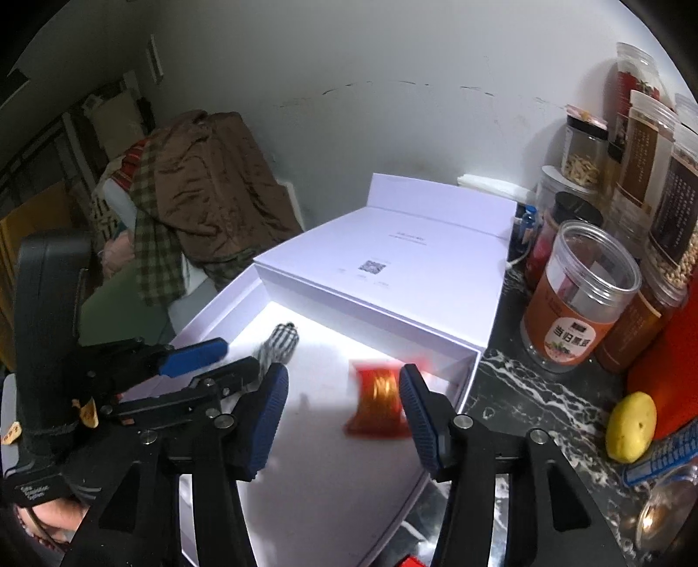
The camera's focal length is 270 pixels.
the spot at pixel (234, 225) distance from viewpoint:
680 mm
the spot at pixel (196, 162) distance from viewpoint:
560 mm
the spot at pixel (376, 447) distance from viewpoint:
175 mm
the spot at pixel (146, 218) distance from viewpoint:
521 mm
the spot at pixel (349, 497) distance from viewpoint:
151 mm
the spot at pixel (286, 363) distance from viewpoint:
236 mm
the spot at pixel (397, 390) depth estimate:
179 mm
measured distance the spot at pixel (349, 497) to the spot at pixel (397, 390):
87 mm
